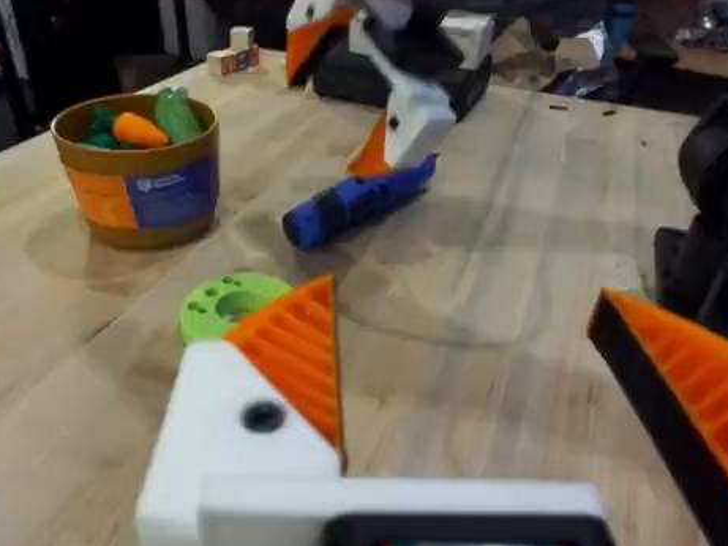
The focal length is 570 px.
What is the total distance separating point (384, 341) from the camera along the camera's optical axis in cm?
42.5

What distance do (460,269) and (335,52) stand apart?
0.47 meters

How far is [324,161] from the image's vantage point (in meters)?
0.67

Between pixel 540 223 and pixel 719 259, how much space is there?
6.84 inches

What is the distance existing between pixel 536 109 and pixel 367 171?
49.6 centimetres

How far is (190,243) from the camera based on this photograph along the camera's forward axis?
51.5 centimetres

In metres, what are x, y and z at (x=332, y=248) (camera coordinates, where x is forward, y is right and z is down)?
(0.525, -0.029, -0.022)

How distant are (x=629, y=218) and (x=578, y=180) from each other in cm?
8.7

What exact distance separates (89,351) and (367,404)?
0.20 m

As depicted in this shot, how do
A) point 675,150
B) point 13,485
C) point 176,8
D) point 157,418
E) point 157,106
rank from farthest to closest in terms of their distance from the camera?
point 176,8 > point 675,150 > point 157,106 > point 157,418 > point 13,485

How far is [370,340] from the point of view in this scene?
0.43 m

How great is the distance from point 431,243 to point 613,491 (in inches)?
10.48

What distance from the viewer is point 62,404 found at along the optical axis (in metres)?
0.36

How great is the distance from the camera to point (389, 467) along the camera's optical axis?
1.107 ft

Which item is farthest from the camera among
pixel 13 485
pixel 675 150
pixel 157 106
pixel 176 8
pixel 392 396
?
pixel 176 8

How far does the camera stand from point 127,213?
469mm

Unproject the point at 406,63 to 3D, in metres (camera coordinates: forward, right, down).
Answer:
(0.402, 0.029, -0.145)

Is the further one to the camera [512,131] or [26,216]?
[512,131]

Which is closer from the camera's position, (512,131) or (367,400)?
(367,400)

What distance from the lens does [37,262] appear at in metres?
0.48

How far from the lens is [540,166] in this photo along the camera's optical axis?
699 millimetres

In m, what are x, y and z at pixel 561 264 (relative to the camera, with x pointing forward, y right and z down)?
(0.528, 0.176, -0.008)

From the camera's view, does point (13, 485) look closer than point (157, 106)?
Yes
